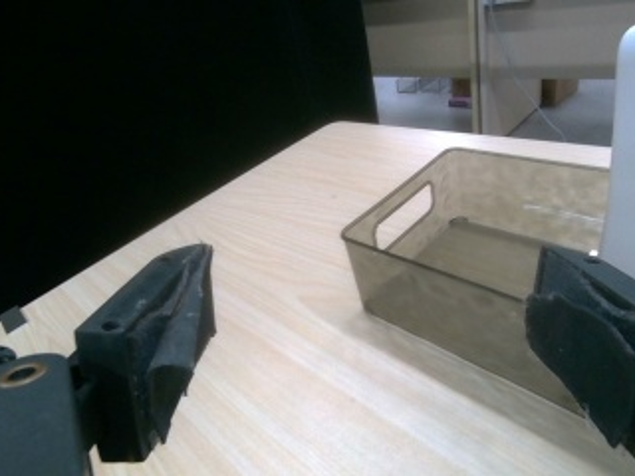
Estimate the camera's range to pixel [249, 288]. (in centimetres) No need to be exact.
Roughly 42 centimetres.
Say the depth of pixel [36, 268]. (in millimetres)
Roughly 1144 millimetres.
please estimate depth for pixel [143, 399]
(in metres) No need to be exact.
Roughly 0.07 metres.
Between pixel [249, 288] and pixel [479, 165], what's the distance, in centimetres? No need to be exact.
Roughly 24 centimetres.
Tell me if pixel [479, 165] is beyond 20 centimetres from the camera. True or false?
True.
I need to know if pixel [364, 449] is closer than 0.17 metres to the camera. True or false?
False.
